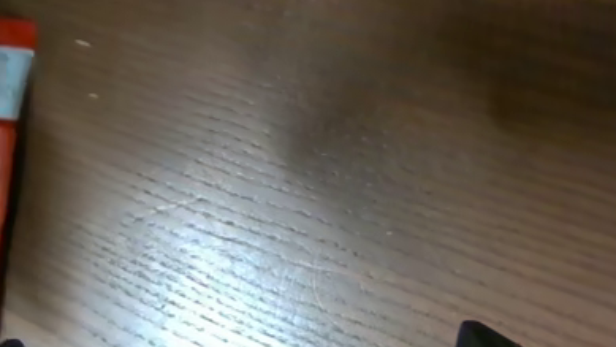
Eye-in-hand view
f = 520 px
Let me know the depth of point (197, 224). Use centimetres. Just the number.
16.8
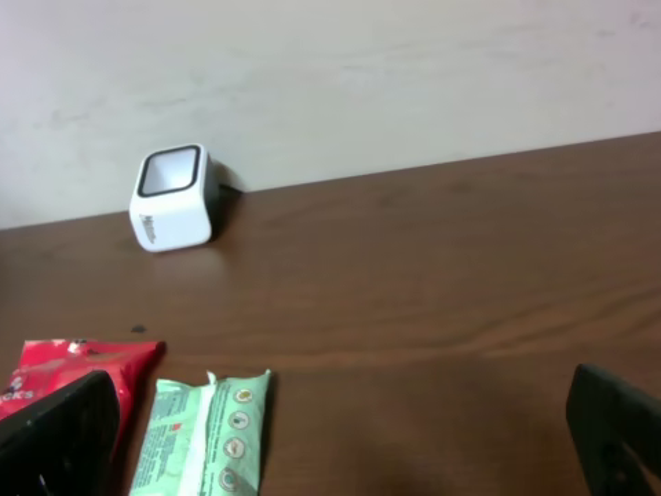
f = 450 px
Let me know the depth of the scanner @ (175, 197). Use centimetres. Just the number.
50.1
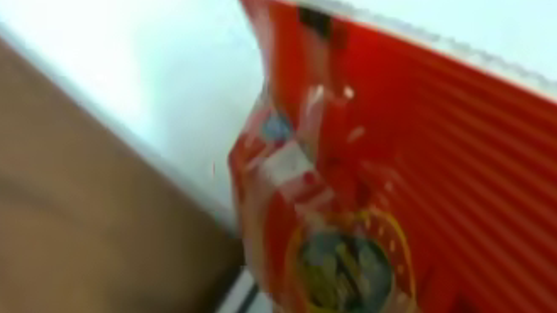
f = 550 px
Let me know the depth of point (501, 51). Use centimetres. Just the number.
27.2
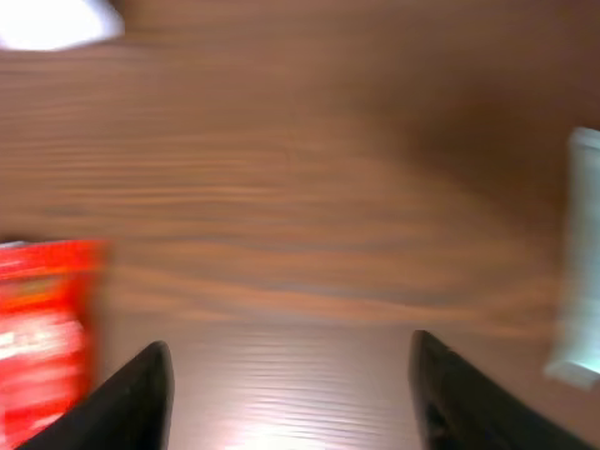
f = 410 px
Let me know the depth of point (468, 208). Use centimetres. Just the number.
24.3
